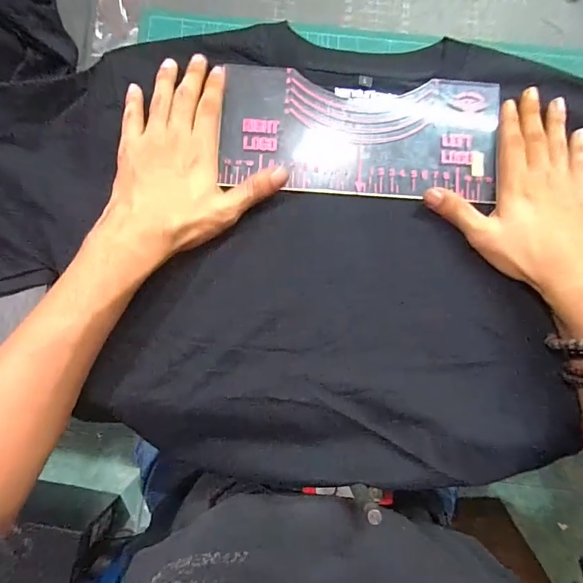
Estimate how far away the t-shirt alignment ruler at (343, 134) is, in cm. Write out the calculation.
Opposite edges: (221, 125), (495, 144)
True span ≈ 25.2 cm
Span in pixels = √((495 - 221)² + (144 - 125)²) = 275 px
Focal length ≈ 380 px
Depth = focal length · true span / span in pixels = 380 · 25.2 / 275 = 34.8 cm
